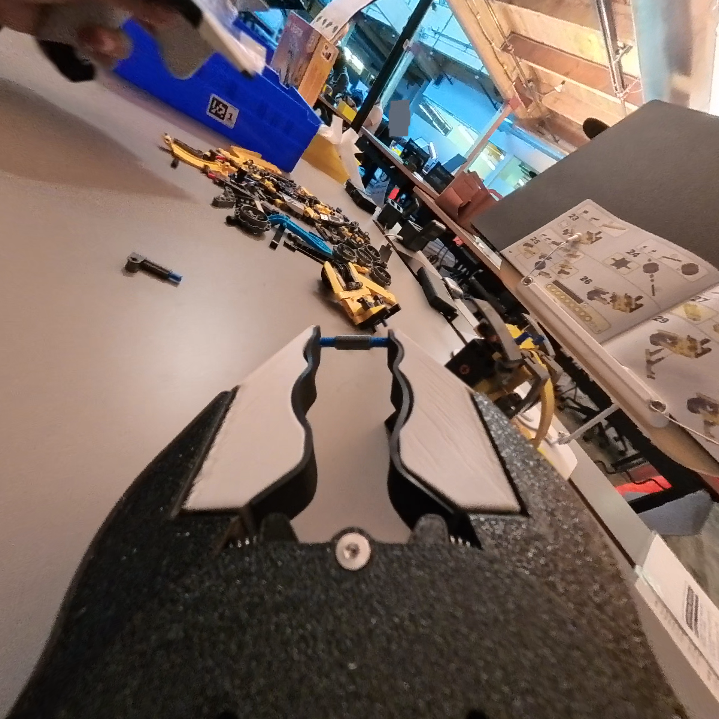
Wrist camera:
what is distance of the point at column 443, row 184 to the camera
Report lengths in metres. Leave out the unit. 3.068
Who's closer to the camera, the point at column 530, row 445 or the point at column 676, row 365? point at column 530, row 445
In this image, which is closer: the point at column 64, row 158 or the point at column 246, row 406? point at column 246, row 406
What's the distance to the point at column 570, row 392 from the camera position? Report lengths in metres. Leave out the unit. 4.010
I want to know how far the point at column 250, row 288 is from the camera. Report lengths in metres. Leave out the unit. 0.272
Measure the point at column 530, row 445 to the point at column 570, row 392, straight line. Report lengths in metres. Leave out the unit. 4.821
